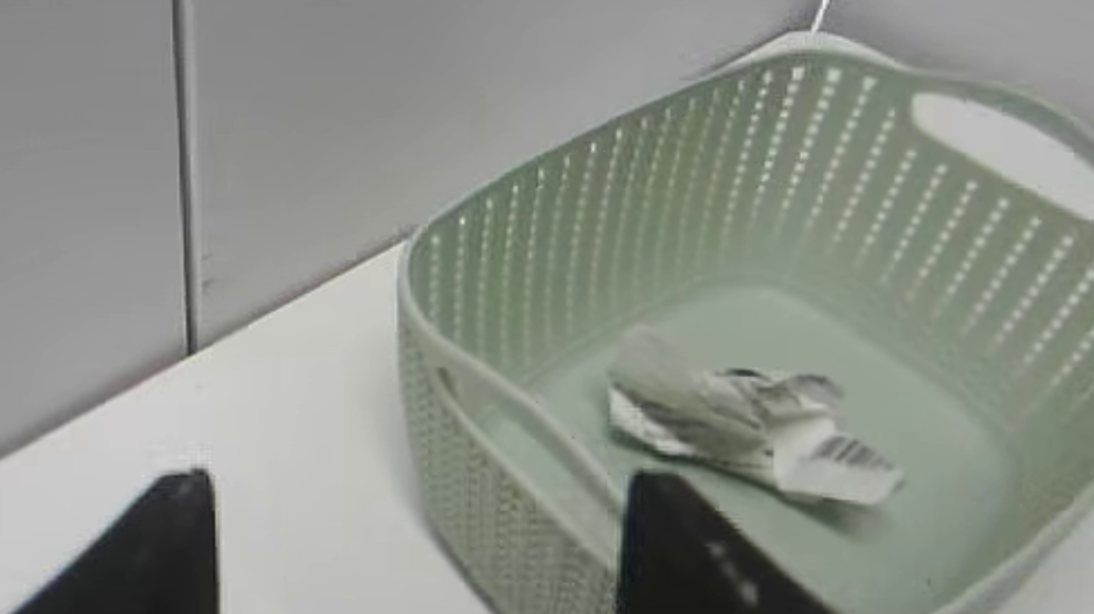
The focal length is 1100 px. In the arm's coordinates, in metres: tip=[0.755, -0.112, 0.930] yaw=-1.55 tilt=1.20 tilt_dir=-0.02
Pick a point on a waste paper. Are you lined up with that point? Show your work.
Waste paper: at (749, 422)
Spot straight below the gripper: below the image
Gap right in the image ≈ 0.115 m
Gap up in the image ≈ 0.140 m
Image right, in the arm's axes = (cos(yaw), sin(yaw)) = (cos(-1.55), sin(-1.55)) = (0.021, -1.000)
Image up, in the arm's axes = (-sin(yaw), cos(yaw)) = (1.000, 0.021)
Move = gap right · image right + gap up · image up = 0.115 · (0.021, -1.000) + 0.140 · (1.000, 0.021) = (0.142, -0.112) m
New position = tip + move = (0.755, -0.112) + (0.142, -0.112) = (0.897, -0.224) m
Distance to move = √(0.142² + (-0.112)²) = 0.181 m
Lined up (within 0.02 m)? 0.181 ≥ 0.02, so no
